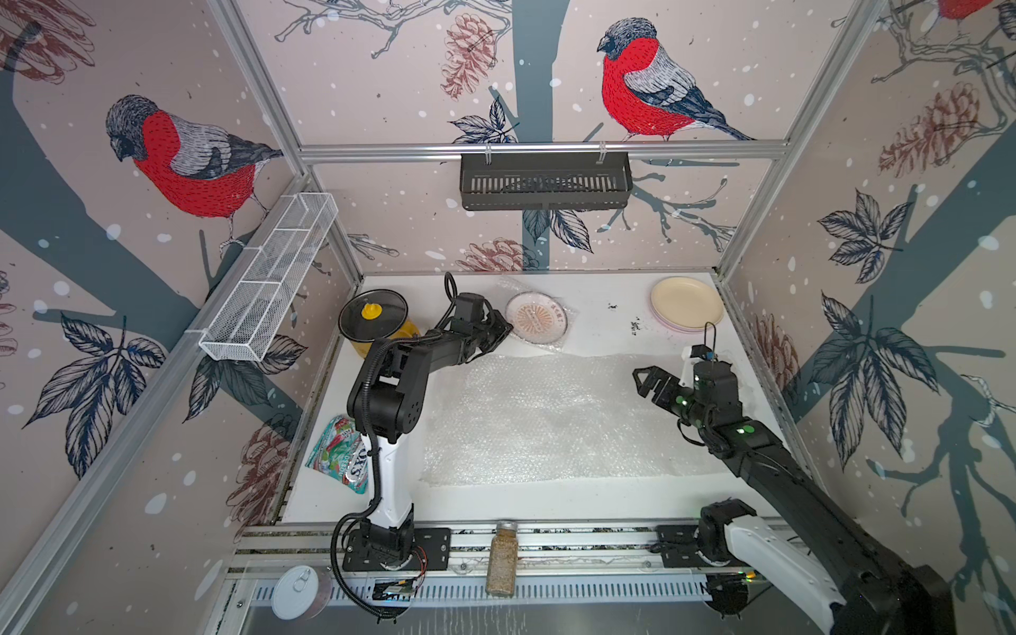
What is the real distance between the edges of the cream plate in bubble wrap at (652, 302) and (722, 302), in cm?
20.6
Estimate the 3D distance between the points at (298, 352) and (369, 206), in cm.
43.9
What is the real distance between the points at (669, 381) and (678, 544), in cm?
31.7
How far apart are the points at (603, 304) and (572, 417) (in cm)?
38.3
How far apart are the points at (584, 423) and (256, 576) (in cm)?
71.1
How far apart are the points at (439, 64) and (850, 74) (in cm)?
86.3
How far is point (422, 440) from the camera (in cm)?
86.9
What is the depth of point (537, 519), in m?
0.797
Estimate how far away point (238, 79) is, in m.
0.779
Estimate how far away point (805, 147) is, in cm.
92.0
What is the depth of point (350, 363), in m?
1.019
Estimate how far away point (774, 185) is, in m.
1.012
